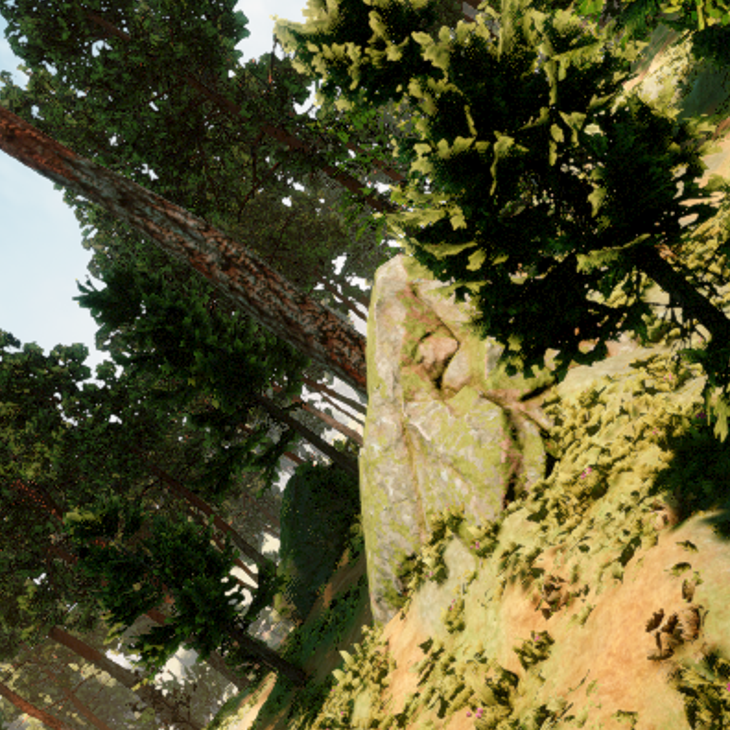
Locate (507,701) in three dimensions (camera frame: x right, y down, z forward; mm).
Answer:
(1488, 3483, 6087)

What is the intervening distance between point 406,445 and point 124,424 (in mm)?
23859

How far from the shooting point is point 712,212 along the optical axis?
13.6 feet

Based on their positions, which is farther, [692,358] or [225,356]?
[225,356]

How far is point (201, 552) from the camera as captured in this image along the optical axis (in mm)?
18728

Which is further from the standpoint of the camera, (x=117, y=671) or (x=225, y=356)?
(x=117, y=671)

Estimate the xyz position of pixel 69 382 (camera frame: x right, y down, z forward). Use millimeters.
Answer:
(-15949, 925, 32686)

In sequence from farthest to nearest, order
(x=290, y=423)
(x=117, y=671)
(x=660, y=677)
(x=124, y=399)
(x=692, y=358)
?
(x=117, y=671) → (x=124, y=399) → (x=290, y=423) → (x=660, y=677) → (x=692, y=358)

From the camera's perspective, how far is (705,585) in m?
4.56

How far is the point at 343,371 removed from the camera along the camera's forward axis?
17.8m

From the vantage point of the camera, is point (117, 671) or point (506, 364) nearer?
point (506, 364)

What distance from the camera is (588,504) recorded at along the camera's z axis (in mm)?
7481

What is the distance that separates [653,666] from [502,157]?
4006 mm

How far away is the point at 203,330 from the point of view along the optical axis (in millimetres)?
22265

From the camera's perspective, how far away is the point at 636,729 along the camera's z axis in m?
4.35

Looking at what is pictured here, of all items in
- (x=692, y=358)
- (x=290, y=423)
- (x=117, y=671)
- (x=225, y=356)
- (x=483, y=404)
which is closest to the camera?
(x=692, y=358)

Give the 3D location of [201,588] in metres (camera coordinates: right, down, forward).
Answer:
(-4.61, 6.36, 17.07)

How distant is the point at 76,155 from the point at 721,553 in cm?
1884

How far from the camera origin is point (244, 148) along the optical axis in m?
47.3

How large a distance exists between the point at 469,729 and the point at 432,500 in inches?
167

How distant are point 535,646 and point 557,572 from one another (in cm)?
89

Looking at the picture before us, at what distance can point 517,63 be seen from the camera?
4.36m

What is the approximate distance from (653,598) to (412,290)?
31.7ft
